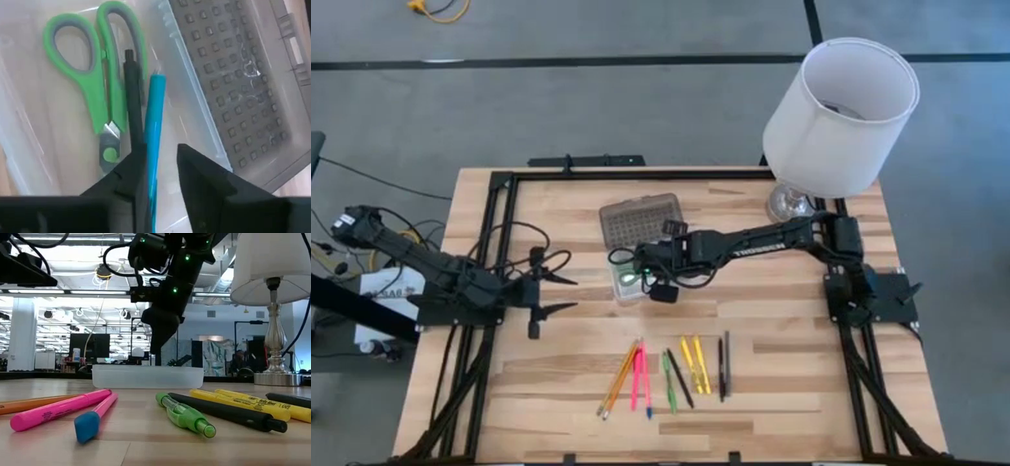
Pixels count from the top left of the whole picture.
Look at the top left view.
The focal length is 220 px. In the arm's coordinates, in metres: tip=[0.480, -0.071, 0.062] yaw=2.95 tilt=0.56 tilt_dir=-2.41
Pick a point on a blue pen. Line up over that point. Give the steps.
Blue pen: at (154, 127)
Spot straight below the gripper: (128, 145)
Gap right in the image ≈ 0.018 m
Gap up in the image ≈ 0.014 m
Image right, in the arm's axes = (cos(yaw), sin(yaw)) = (cos(2.95), sin(2.95)) = (-0.982, 0.190)
Image up, in the arm's axes = (-sin(yaw), cos(yaw)) = (-0.190, -0.982)
Move = gap right × image right + gap up × image up = 0.018 × (-0.982, 0.190) + 0.014 × (-0.190, -0.982) = (-0.020, -0.010) m
Goal = tip + move = (0.480, -0.071) + (-0.020, -0.010) = (0.460, -0.081) m
Length of the move = √((-0.020)² + (-0.010)²) = 0.022 m
Already lined up (within 0.02 m)? 0.022 ≥ 0.02, so no
